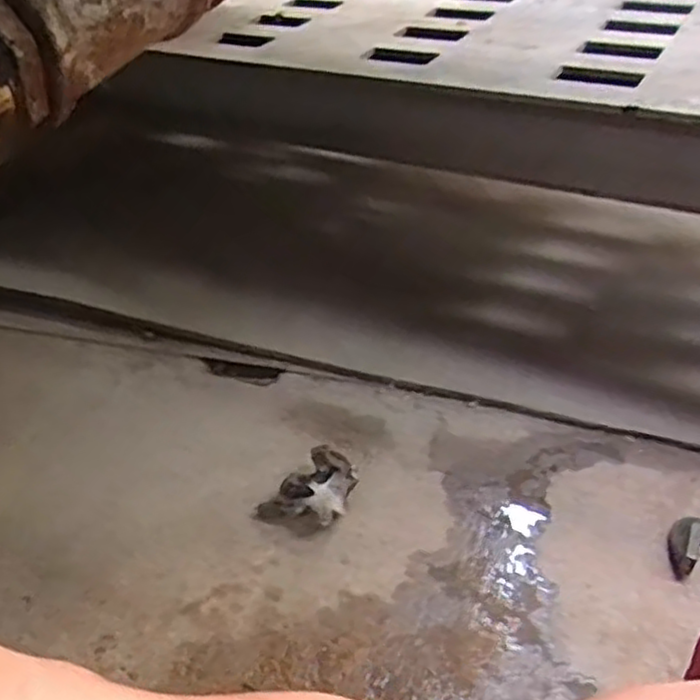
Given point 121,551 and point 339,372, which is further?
point 339,372

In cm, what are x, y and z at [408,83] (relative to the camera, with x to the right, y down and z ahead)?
(7.8, -35.5, 97.7)

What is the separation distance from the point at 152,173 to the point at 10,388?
481 mm

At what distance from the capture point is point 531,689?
2.380 feet

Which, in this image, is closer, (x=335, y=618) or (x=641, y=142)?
(x=335, y=618)

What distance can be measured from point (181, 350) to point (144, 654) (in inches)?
18.90

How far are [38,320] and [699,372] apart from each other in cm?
102.1

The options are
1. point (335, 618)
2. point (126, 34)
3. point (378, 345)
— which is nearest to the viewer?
point (126, 34)

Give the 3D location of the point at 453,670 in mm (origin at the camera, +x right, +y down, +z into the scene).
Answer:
(106, 328, 736)

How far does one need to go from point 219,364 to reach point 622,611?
2.150ft

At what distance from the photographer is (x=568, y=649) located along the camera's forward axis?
76.1cm

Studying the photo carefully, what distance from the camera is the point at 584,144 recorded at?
0.89 m

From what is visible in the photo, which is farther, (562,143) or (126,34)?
(562,143)

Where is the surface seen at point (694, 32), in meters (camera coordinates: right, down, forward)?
(0.506, -0.466, 1.065)

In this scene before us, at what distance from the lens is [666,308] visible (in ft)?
3.86

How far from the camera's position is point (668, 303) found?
1.19 m

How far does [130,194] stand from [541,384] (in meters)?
0.81

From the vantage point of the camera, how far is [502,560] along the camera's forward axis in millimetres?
841

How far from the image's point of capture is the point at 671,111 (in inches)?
33.99

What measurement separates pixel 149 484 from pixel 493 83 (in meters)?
0.68

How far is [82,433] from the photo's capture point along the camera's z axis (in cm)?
99.3

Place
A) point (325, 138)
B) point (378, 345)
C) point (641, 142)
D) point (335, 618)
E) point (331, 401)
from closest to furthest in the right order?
point (335, 618) → point (641, 142) → point (331, 401) → point (378, 345) → point (325, 138)

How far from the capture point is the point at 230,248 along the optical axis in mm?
1349
